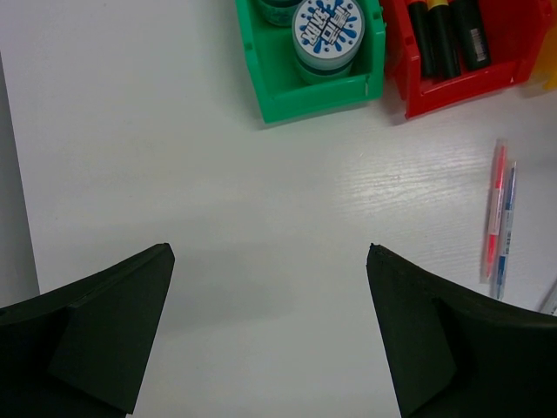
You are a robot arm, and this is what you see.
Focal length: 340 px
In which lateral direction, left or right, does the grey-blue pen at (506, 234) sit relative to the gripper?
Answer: right
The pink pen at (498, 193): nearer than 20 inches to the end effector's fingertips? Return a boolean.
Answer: true
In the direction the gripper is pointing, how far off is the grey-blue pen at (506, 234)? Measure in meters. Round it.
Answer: about 0.13 meters
